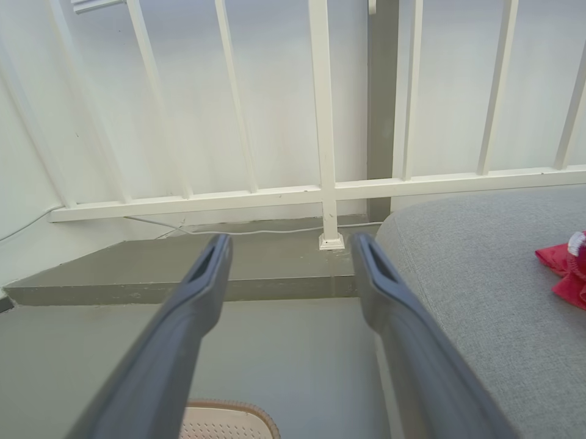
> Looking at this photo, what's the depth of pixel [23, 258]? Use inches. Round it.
Pixel [23, 258] sits about 34 in away.
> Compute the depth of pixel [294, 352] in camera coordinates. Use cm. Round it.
65 cm from the camera.
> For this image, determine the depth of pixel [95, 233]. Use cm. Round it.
Approximately 97 cm.
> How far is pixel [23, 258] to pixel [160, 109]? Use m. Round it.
My estimate is 0.65 m.
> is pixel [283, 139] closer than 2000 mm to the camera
yes
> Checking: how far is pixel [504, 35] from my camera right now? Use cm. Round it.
I'd say 61 cm.
